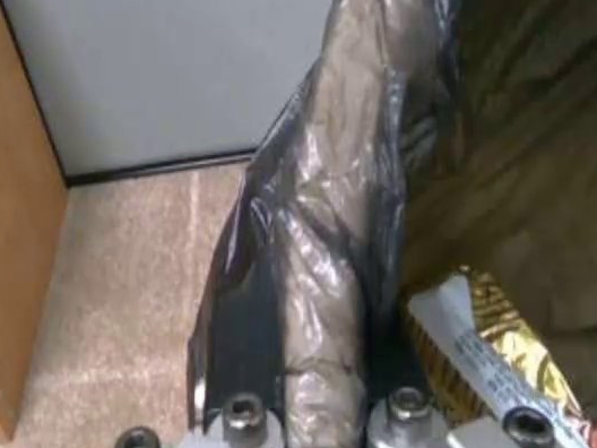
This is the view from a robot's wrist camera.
| camera proximity the spot at 120,347 vs the spot at 200,218 | the spot at 120,347 |
| farther object (the spot at 84,178 | the spot at 83,419) | the spot at 84,178 |
| lens-to-spot at 213,58 distance | 0.697 m |
| depth reading for the spot at 241,152 | 0.792 m |
| the spot at 213,58 → the spot at 157,213 length | 0.180 m |
